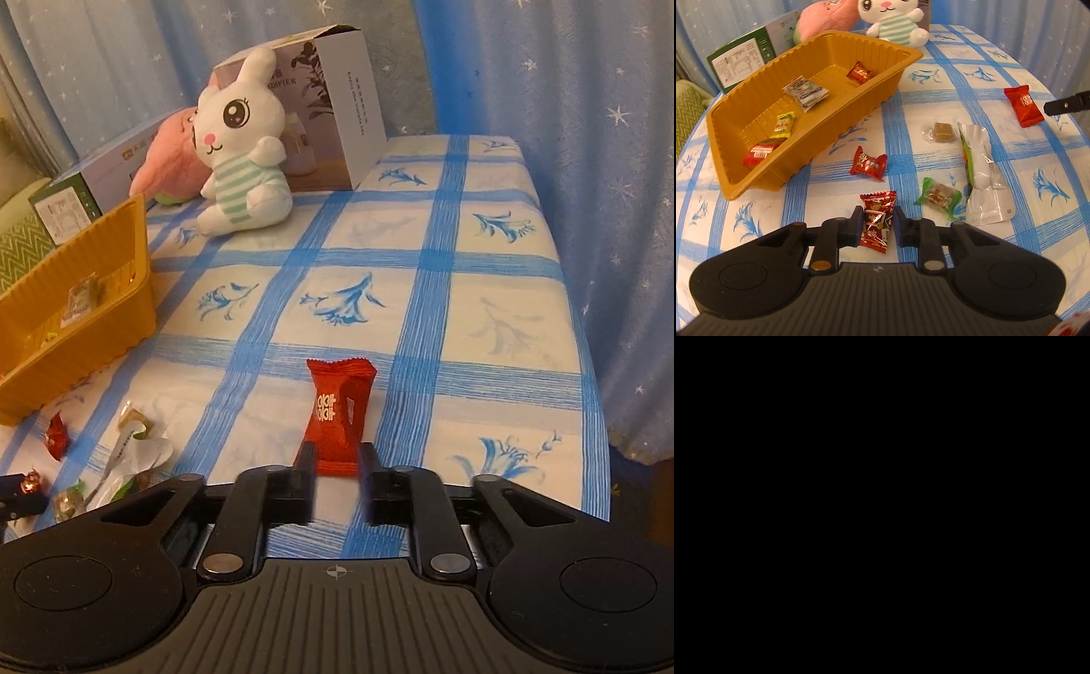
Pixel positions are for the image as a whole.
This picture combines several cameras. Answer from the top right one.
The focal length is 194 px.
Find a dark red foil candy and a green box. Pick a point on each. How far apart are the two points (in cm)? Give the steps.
Dark red foil candy: at (878, 206), depth: about 15.5 cm
Green box: at (744, 60), depth: about 32.5 cm
Difference across the image: about 42.4 cm
Depth difference = 32.5 - 15.5 = 17.0 cm
Straight-line distance = sqrt(difference across the image^2 + depth difference^2) = sqrt(42.4^2 + 17.0^2) = 45.7 cm
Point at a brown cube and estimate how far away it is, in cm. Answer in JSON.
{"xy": [942, 132], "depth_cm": 20.9}
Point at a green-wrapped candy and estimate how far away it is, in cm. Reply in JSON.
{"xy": [938, 198], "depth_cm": 16.2}
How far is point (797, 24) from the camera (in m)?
0.370
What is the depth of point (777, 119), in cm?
26.8
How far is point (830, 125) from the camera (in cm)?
19.6
